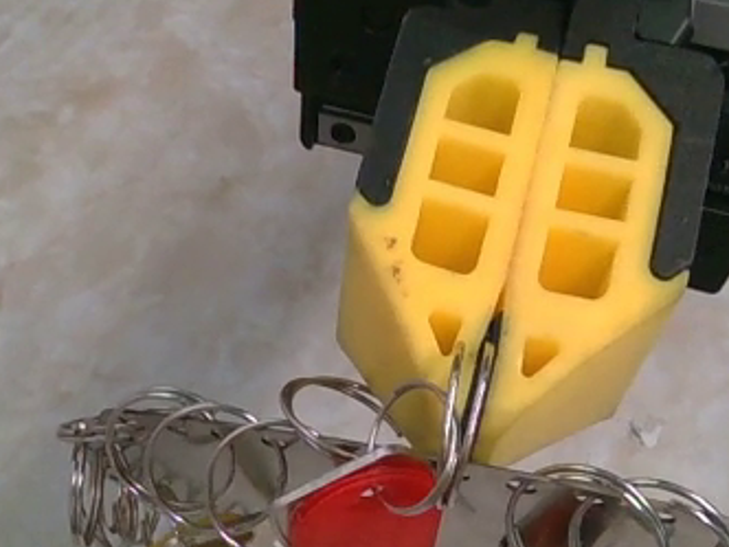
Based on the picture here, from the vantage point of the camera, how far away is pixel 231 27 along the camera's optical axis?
0.589 meters

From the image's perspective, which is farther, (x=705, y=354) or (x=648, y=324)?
(x=705, y=354)

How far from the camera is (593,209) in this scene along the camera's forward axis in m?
0.132

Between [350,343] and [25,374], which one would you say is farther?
[25,374]

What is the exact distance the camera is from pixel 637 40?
0.141 meters

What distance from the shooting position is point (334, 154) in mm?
511

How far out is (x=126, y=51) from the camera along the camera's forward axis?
58.5cm

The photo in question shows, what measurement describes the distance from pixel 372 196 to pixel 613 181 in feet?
0.119

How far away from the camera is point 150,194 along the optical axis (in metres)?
0.506

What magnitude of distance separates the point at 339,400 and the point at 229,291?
91mm

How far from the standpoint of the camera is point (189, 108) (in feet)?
1.792

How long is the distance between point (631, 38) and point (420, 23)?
3.4cm

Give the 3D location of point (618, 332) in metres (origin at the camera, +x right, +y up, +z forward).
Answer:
(0.035, -0.008, 0.121)

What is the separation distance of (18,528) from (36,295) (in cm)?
13.3

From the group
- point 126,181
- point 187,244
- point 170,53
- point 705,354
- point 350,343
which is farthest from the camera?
point 170,53

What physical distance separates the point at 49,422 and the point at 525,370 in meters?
0.353

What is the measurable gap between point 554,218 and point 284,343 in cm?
32.2

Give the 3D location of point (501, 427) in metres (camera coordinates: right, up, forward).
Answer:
(0.019, -0.021, 0.118)

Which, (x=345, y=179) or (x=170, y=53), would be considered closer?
(x=345, y=179)

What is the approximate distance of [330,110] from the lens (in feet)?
0.610

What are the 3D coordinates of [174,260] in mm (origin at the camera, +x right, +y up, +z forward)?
(-105, 7, 475)

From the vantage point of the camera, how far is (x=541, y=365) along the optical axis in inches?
4.87

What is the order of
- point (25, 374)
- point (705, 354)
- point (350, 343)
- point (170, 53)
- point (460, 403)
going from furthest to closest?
1. point (170, 53)
2. point (25, 374)
3. point (705, 354)
4. point (350, 343)
5. point (460, 403)
